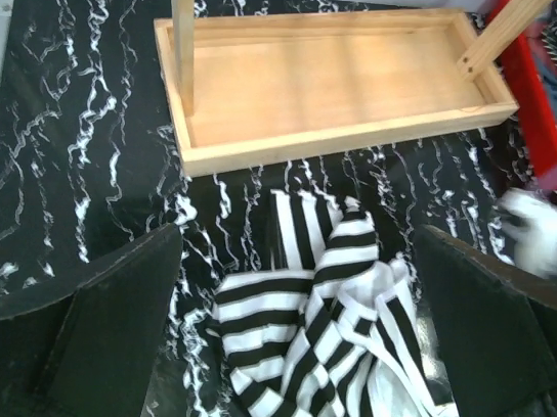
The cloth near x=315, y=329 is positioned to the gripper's right.
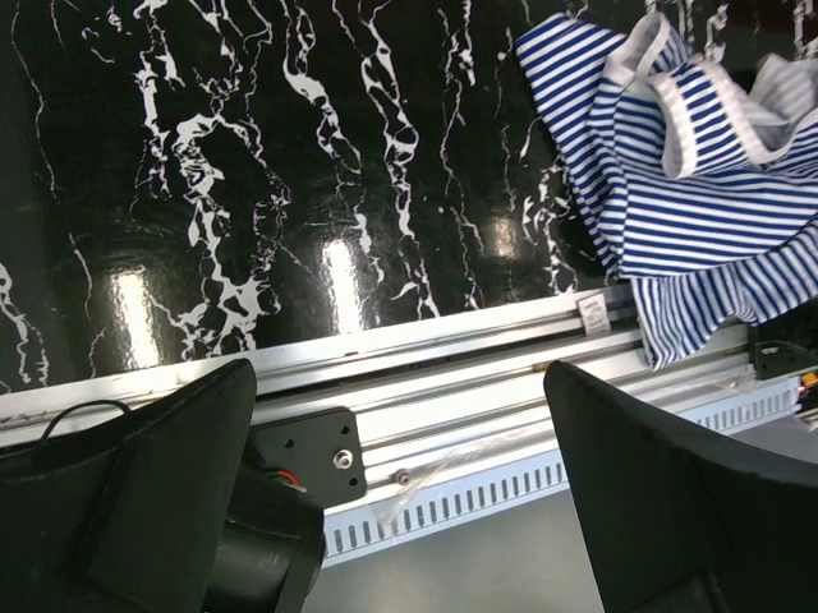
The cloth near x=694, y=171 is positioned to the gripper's right.
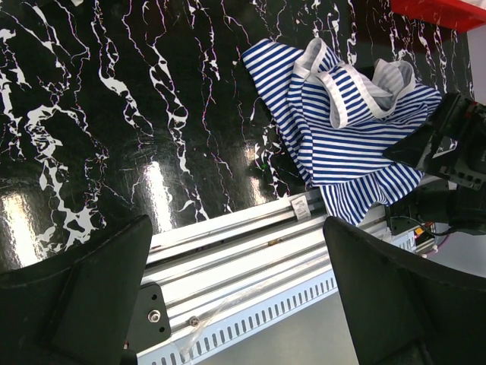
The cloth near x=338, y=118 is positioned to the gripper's right.
